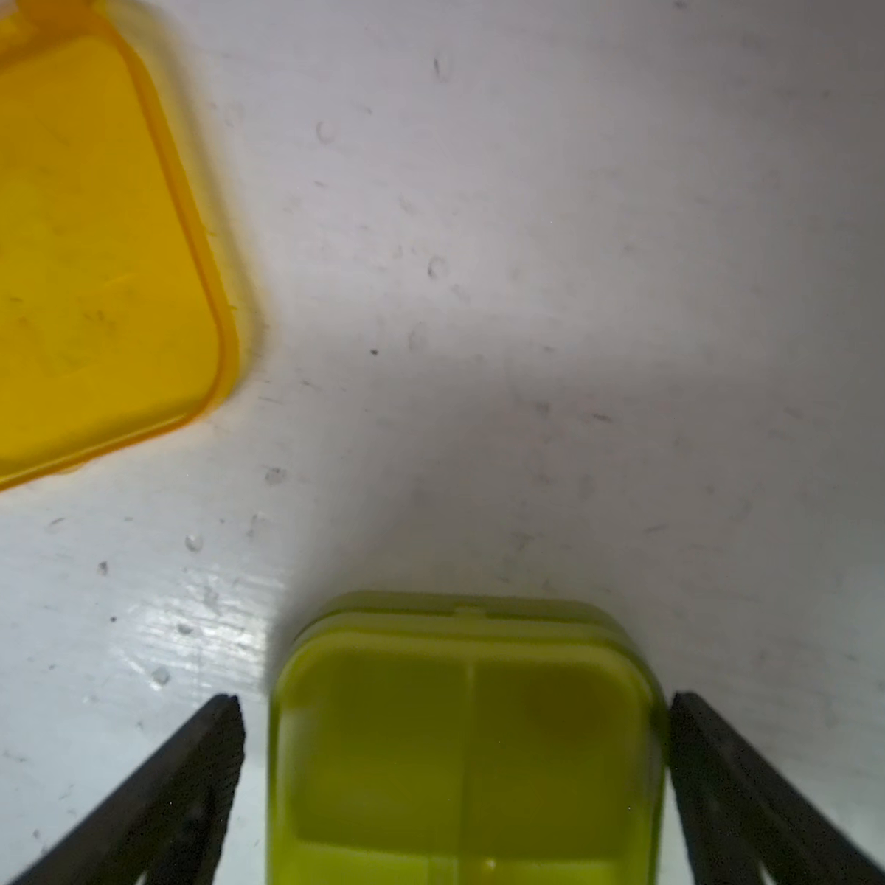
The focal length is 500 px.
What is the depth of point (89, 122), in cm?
9.0
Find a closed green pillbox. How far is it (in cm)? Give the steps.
Pixel: (467, 751)
Edge pixels: (270, 739), (667, 739)
Span in pixels = 667 − 270 = 397 px
Physical span ≈ 7.1 cm
Depth = focal length × physical span / span in pixels = 500 × 7.1 / 397 = 8.9 cm
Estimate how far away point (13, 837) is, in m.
0.110
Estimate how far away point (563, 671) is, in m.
0.086
